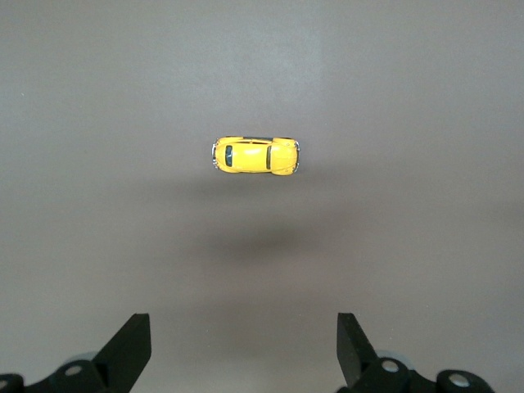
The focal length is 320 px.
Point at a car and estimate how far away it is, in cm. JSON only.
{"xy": [255, 155], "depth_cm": 38.2}
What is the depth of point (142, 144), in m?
0.413
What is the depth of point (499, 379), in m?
0.513
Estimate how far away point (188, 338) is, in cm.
48.5
